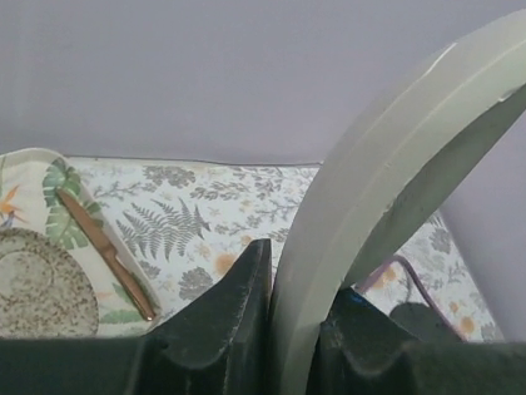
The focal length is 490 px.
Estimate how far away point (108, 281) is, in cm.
61.9
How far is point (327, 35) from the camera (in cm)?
68.7
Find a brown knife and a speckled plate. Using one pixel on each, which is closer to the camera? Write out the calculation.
Brown knife: pixel (100, 242), depth ≈ 64.2 cm
Speckled plate: pixel (34, 292), depth ≈ 56.3 cm
Compare the depths: 56.3 < 64.2
Closer: speckled plate
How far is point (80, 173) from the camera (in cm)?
69.5
